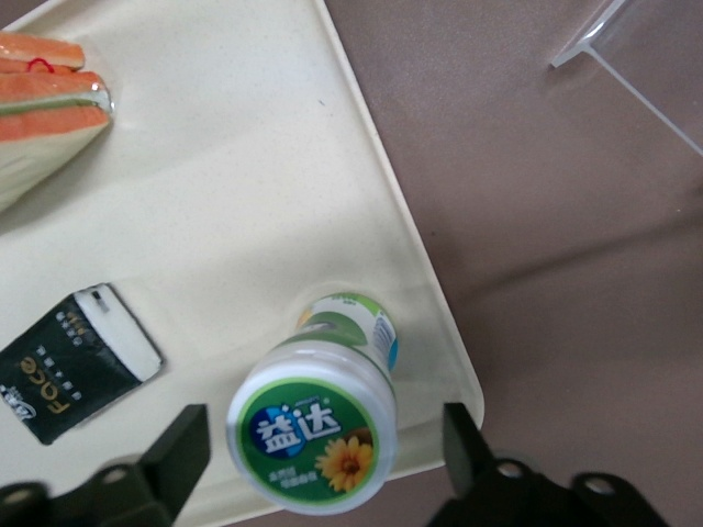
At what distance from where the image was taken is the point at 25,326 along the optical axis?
236mm

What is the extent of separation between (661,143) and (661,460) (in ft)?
0.499

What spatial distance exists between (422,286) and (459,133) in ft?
0.234

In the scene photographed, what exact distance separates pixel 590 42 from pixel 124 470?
0.720 ft

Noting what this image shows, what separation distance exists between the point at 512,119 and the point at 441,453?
0.164 m

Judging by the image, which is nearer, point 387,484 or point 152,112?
point 152,112

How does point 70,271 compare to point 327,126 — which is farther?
point 70,271

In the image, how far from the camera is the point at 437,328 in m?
0.205

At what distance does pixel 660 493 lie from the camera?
0.210 metres

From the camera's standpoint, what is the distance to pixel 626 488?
0.090 m

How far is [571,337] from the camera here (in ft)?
0.654

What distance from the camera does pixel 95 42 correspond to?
19.7 centimetres

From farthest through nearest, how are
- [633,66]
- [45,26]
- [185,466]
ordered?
[45,26]
[633,66]
[185,466]

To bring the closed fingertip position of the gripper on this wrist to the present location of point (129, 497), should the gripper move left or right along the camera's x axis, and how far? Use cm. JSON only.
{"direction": "left", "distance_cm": 3.9}

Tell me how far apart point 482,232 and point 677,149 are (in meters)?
0.086

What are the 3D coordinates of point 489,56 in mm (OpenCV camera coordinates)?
(56, -88, 179)

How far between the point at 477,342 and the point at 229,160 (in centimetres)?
14.8

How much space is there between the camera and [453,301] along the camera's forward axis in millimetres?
203

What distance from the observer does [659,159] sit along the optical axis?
17.8cm

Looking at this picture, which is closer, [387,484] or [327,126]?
[327,126]

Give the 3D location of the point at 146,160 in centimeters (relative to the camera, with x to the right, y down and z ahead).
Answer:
(-10.3, -5.1, 20.6)

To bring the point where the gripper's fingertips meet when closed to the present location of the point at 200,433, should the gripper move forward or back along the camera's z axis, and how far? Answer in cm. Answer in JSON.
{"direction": "back", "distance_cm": 2.1}

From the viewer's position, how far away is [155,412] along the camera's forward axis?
0.237 meters

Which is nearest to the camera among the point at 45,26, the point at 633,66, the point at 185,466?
the point at 185,466

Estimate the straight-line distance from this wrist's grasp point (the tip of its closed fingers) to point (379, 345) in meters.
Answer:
0.032

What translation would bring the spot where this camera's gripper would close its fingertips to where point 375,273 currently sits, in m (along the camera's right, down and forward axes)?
(0.019, -0.049, 0.049)

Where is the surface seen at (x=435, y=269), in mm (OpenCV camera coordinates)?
(38, 3, 201)
